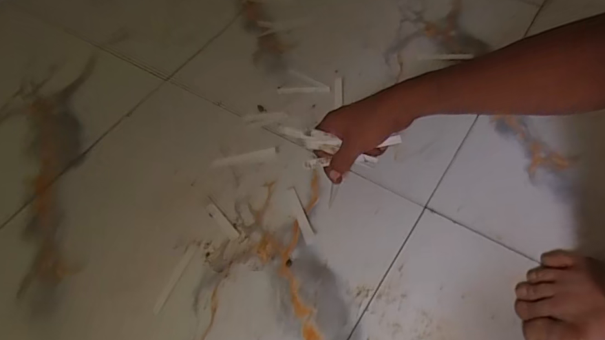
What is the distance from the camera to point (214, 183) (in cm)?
64.2

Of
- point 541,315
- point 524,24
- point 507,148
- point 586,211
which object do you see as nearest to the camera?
point 541,315

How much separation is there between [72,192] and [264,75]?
0.352m

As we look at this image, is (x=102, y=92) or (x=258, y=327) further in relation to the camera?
(x=102, y=92)

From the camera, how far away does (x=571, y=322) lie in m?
0.453

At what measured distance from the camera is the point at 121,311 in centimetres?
54.8

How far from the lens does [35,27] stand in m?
0.846

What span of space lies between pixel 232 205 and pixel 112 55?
41.0 centimetres

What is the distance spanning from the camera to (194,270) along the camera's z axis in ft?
1.875

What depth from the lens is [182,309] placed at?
54.3cm

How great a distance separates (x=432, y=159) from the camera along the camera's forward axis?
0.625m

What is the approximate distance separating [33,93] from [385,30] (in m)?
0.628

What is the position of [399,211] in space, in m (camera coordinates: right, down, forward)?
(0.138, 0.058, 0.590)

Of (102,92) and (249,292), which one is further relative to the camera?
(102,92)

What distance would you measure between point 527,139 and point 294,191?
360mm

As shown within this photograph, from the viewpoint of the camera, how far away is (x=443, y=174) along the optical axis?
0.611 m

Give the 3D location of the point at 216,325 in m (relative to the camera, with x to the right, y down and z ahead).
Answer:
(-0.104, 0.190, 0.526)

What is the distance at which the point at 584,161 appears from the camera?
595 mm

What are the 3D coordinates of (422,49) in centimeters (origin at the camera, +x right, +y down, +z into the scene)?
(21.6, -21.6, 75.4)

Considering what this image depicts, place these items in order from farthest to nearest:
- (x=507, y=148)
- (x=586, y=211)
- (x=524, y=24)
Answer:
(x=524, y=24), (x=507, y=148), (x=586, y=211)

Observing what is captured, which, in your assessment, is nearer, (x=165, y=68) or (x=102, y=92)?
(x=102, y=92)

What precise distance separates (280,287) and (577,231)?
0.400 meters

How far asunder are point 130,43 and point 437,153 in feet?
1.997
